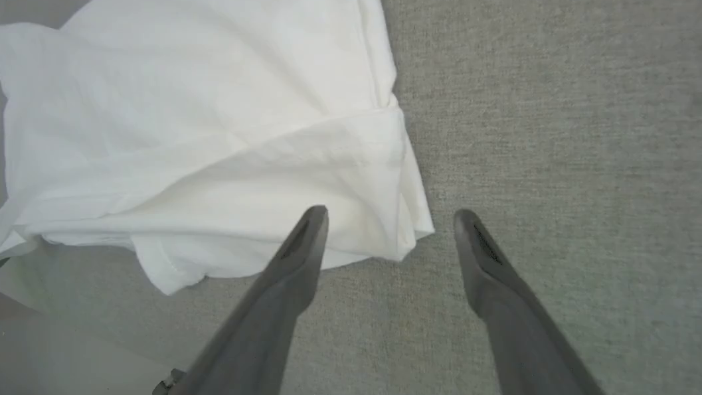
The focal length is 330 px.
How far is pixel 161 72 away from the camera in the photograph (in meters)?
0.208

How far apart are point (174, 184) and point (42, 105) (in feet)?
0.539

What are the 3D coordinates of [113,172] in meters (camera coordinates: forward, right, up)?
(0.225, -0.156, 0.017)

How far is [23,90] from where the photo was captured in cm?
28.3

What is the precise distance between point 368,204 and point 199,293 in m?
0.145

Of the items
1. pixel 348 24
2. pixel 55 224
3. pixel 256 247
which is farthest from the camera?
pixel 55 224

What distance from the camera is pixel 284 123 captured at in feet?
0.568

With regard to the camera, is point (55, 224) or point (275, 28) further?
point (55, 224)

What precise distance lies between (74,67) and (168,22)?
0.097 m

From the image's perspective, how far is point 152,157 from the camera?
0.210 meters

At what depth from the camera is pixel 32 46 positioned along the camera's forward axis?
11.07 inches

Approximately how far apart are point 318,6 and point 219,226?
0.423 ft

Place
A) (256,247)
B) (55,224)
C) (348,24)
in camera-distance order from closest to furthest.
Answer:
(348,24), (256,247), (55,224)

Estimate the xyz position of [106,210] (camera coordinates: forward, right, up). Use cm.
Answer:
(22.4, -15.9, -0.9)

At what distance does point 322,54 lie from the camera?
16.1 centimetres

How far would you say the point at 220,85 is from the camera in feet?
0.621

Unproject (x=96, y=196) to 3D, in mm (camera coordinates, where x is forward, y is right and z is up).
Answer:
(229, -170, 1)

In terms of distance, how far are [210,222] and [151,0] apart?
0.508 ft

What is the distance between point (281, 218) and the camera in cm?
17.9

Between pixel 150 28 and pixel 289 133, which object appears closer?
pixel 289 133

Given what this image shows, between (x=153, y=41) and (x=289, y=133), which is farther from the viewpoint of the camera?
(x=153, y=41)

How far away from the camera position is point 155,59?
212 millimetres
